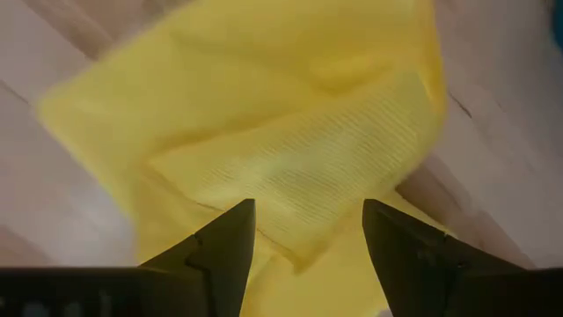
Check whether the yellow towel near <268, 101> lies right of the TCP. No
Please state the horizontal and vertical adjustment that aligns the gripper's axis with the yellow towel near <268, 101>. You'd move 1.7 cm left and 3.4 cm up.
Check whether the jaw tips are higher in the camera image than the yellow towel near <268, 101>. No.
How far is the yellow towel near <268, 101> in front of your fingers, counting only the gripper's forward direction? I'd say 4.1 cm.
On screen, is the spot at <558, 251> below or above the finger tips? In the camera image, the spot at <558, 251> is below the finger tips.
